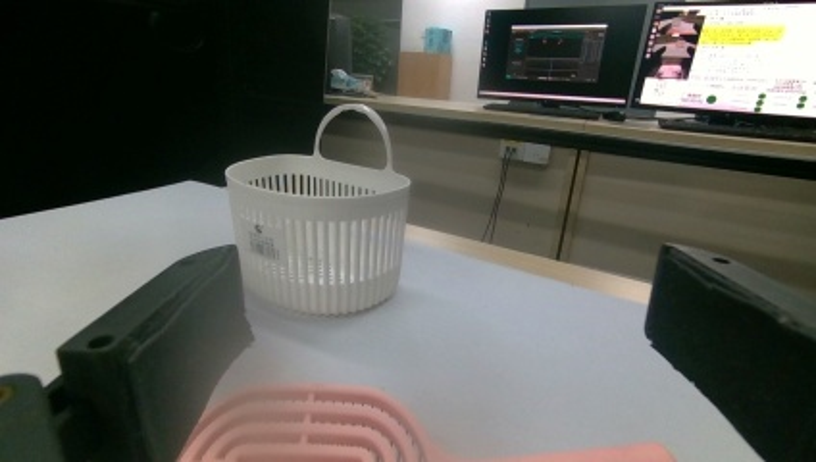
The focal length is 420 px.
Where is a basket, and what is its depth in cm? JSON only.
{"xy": [318, 206], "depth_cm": 29.1}
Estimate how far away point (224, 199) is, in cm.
60.4
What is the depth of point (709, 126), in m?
1.352
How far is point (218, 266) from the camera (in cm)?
7.8
